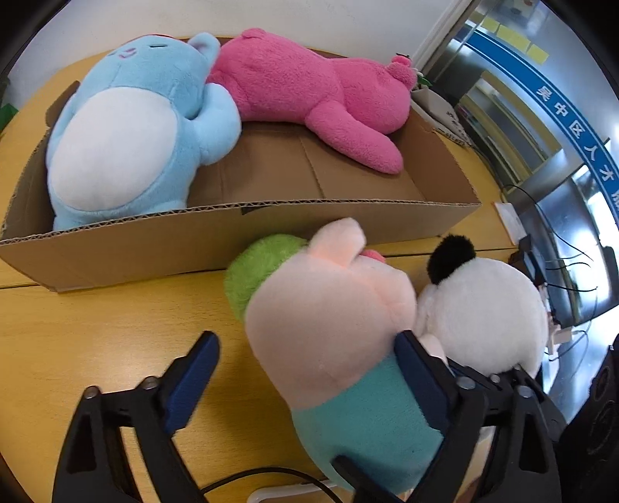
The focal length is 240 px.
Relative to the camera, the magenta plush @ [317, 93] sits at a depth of 213 millimeters.
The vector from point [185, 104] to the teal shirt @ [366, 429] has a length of 229 millimeters.
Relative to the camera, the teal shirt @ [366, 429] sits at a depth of 86 millimeters.
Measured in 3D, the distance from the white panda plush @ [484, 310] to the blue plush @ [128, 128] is 247 millimeters.
